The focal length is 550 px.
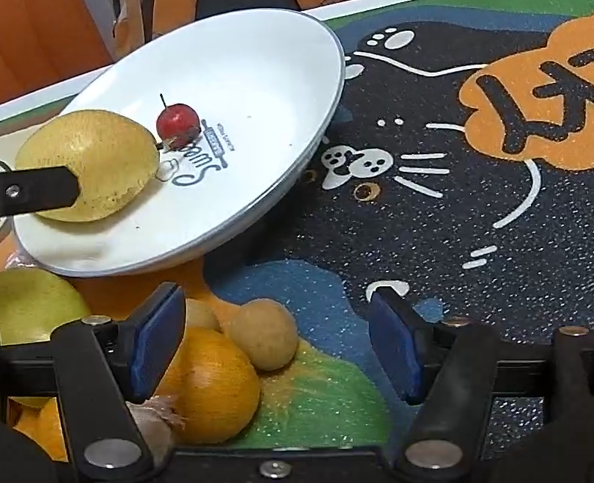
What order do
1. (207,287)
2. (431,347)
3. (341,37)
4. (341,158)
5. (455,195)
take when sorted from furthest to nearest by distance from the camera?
(341,37) → (341,158) → (207,287) → (455,195) → (431,347)

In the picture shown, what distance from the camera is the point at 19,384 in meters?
0.087

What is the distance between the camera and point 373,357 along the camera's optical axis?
20.6 cm

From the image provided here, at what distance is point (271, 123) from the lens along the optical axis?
0.306 m

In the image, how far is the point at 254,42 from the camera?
33.0 centimetres

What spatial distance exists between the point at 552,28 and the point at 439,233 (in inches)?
6.18

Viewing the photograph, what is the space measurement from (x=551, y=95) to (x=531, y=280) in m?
0.109

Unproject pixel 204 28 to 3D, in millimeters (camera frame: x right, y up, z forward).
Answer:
(-62, 142, 346)

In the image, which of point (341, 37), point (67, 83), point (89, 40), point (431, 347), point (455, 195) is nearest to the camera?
point (431, 347)

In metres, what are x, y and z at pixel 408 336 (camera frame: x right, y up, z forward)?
(0.022, -0.019, 0.105)

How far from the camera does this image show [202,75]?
34.8 cm

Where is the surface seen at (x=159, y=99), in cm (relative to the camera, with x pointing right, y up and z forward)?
(-9.3, 9.5, 35.2)

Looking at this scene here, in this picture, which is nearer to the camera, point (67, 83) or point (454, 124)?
point (454, 124)

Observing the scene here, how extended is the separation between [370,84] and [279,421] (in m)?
0.198

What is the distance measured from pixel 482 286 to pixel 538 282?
2.3cm

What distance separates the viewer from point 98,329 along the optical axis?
0.100 meters

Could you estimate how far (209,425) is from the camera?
185 mm

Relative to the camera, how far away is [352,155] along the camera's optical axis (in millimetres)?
277

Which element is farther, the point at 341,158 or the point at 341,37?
the point at 341,37

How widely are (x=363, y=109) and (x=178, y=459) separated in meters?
0.260

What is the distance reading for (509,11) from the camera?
0.304 m

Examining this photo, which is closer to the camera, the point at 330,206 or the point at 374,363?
the point at 374,363

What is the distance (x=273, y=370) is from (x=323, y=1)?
1.550ft
